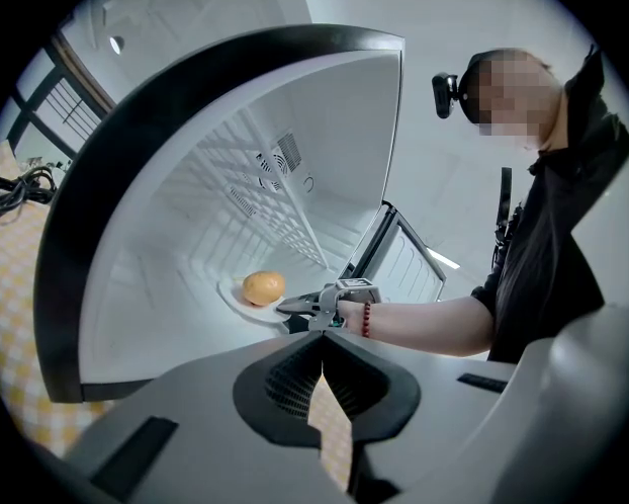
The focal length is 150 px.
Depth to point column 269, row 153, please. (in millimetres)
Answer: The depth is 105 millimetres.
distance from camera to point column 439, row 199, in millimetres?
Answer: 2480 millimetres.
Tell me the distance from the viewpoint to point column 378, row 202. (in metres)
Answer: That's 0.399 metres.
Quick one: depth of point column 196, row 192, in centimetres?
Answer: That's 20.6 centimetres.
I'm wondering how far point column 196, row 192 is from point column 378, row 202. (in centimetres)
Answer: Straight line: 42.1 centimetres.
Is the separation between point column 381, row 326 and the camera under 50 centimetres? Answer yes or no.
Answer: Yes.
